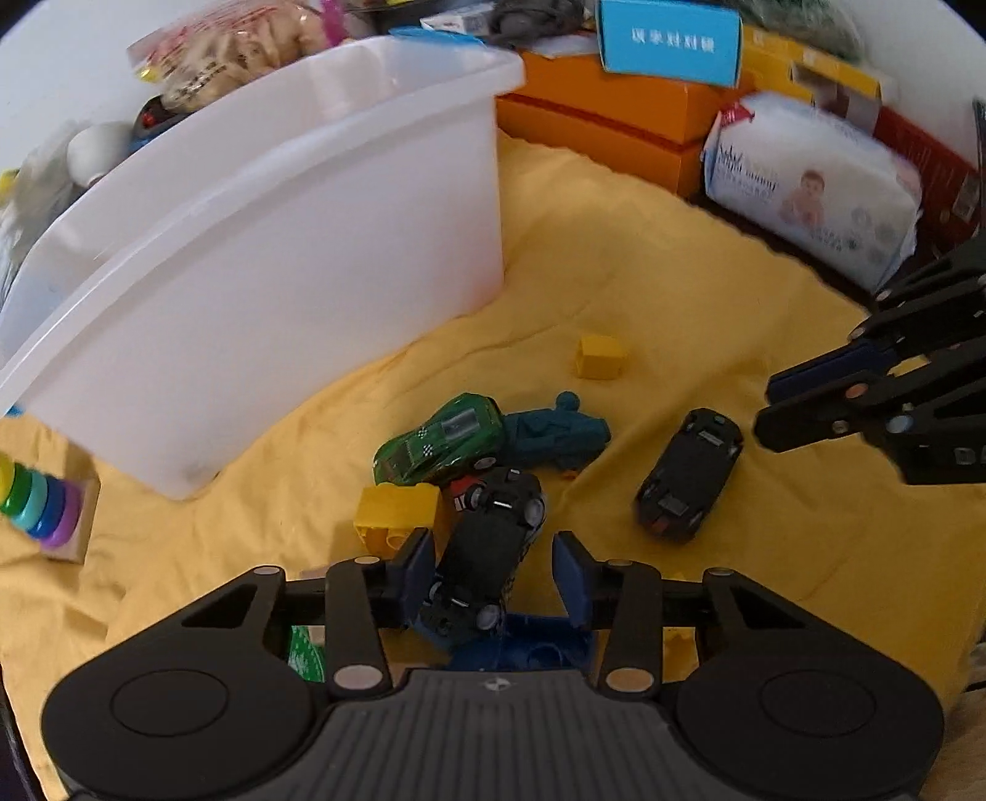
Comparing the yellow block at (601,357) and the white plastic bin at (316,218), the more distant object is the yellow block.
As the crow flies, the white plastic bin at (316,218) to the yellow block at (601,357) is 14 cm.
